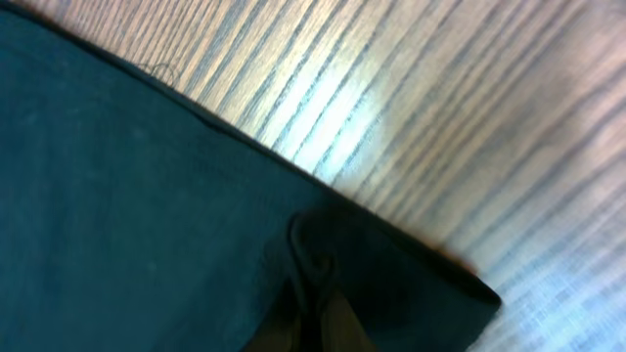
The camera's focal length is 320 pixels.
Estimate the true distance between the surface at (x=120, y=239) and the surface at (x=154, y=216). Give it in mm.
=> 26 millimetres
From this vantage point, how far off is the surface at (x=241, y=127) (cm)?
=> 14.1 centimetres
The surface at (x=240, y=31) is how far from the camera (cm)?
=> 13.7 centimetres
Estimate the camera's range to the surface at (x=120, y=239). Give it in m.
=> 0.164 metres
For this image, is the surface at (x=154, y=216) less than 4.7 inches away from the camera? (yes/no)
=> no
